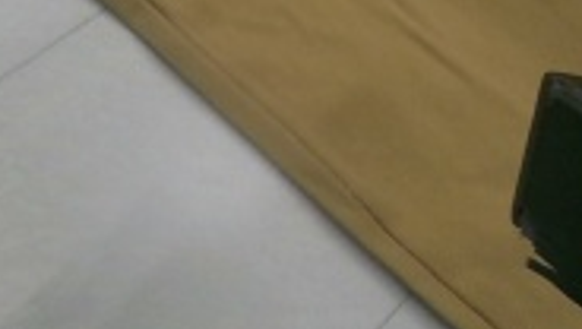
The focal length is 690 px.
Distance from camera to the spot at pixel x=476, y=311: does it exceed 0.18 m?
no

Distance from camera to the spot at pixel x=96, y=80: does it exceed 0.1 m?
yes

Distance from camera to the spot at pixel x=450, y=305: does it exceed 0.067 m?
yes

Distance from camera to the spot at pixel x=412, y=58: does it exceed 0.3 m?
no

